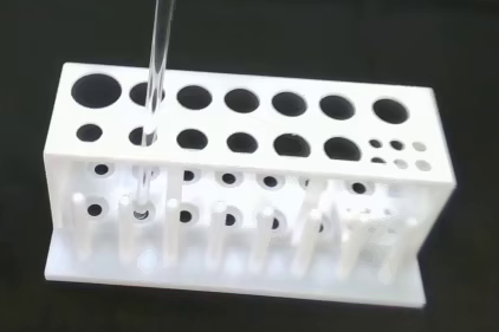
<question>How long is it, the white test tube rack at (242, 183)?
A. 23 cm B. 59 cm C. 37 cm</question>
<answer>A</answer>
<question>Exceeds 9 cm in width: the white test tube rack at (242, 183)?
A. No B. Yes</question>
<answer>B</answer>
